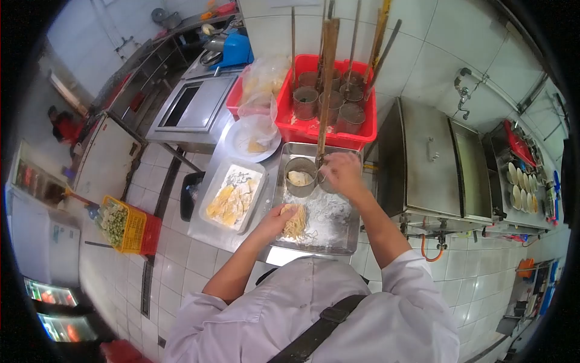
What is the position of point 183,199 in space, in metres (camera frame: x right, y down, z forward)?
(-0.754, 0.131, 1.142)

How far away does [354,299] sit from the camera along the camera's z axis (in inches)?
9.80

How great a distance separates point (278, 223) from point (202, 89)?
2.926 feet

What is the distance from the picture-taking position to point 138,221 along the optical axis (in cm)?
118.1

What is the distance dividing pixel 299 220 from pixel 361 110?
0.465 m

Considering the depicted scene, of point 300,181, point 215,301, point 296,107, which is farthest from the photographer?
point 296,107

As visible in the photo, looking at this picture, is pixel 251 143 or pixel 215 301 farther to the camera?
pixel 251 143

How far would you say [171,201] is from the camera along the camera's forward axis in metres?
1.569

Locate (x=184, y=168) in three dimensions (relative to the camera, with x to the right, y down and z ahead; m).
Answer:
(-1.107, -0.127, 1.697)

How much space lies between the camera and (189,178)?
1.173 metres

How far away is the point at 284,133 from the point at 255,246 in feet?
1.399

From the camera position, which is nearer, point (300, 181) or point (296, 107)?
point (300, 181)

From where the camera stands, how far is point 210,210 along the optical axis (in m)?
0.588

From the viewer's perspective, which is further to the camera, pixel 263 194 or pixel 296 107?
pixel 296 107

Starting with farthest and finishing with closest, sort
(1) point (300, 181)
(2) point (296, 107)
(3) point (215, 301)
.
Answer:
(2) point (296, 107) > (1) point (300, 181) > (3) point (215, 301)

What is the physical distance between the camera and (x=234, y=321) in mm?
199

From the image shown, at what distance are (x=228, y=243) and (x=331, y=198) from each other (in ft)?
1.256

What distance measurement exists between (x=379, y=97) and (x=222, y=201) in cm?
97.2

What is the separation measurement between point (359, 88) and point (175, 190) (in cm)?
179.6

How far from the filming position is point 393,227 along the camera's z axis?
384 millimetres

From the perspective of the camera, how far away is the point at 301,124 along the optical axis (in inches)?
29.33

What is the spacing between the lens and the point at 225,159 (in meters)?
0.647

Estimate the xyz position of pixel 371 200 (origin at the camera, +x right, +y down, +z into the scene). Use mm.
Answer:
(194, 48, 423)
